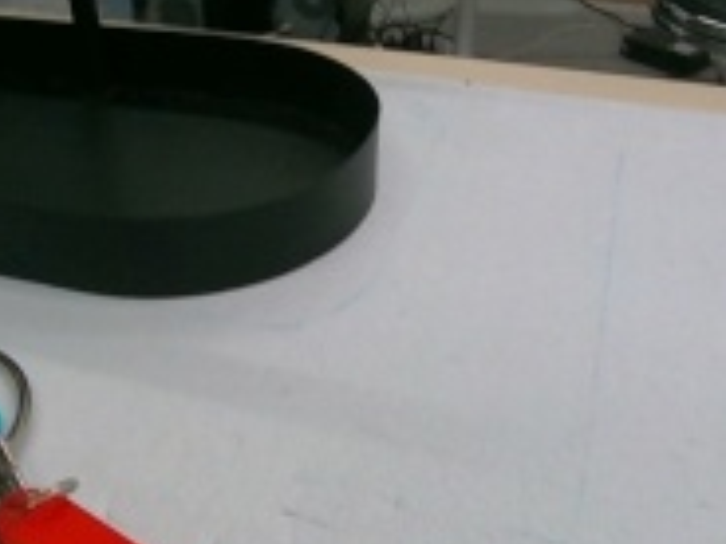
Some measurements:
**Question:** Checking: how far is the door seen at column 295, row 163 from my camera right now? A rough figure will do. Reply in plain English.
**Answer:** I'd need a view that shows the door, and this one doesn't.

